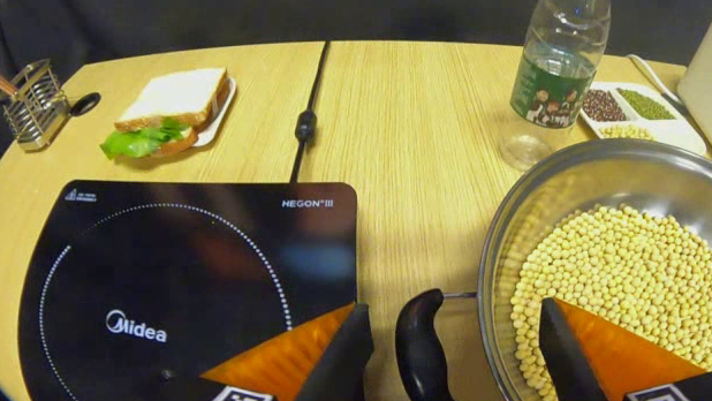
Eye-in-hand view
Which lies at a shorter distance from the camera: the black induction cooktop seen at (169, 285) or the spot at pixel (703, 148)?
the black induction cooktop seen at (169, 285)
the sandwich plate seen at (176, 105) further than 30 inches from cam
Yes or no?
no
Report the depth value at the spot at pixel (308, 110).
roughly 14.1 inches
